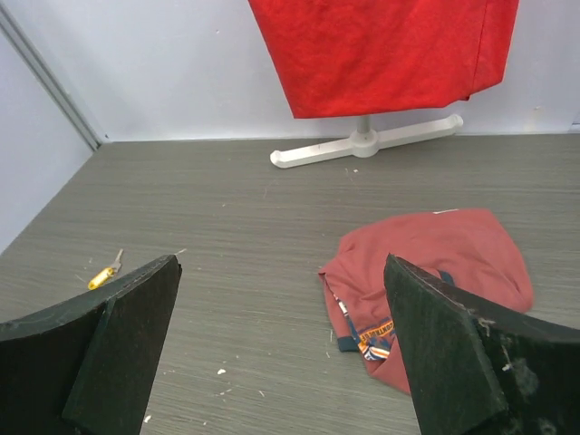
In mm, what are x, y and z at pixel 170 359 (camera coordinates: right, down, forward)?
(-160, 193, 496)

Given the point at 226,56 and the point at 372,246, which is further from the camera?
the point at 226,56

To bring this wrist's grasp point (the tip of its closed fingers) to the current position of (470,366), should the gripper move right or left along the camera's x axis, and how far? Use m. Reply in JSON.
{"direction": "right", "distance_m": 0.045}

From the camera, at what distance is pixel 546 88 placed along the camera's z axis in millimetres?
598

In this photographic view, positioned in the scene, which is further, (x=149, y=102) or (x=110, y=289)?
(x=149, y=102)

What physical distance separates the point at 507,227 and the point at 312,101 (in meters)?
0.35

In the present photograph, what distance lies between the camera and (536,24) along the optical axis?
53.4 cm

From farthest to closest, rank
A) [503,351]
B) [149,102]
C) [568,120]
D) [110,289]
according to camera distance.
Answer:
1. [149,102]
2. [568,120]
3. [110,289]
4. [503,351]

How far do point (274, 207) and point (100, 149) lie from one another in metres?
0.59

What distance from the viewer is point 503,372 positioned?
0.07m

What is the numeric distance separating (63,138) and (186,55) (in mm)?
440

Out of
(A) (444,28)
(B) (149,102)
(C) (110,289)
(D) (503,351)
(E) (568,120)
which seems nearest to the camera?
(D) (503,351)

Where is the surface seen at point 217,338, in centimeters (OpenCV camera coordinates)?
(-9.5, 16.5, 50.2)

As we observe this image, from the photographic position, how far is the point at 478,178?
0.59 meters

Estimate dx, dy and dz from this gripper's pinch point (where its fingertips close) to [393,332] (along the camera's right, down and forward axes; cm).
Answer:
(13.1, 11.3, 27.2)

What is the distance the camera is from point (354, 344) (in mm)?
435

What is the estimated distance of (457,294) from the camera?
3.91 inches

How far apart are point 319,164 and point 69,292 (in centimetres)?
51.7

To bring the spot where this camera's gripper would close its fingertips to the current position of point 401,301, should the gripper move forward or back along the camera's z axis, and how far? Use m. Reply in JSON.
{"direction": "back", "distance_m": 0.023}

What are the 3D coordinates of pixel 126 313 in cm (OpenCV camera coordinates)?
(-4.6, 2.6, 10.2)

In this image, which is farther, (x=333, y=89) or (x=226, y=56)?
(x=226, y=56)

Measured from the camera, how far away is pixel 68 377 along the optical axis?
0.246 feet

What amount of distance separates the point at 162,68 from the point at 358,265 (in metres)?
0.61

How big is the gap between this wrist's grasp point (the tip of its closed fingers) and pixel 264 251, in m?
0.44

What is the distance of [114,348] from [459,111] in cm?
72.6

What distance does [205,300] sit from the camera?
21.66 inches

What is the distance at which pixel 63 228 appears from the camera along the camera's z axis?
0.75m
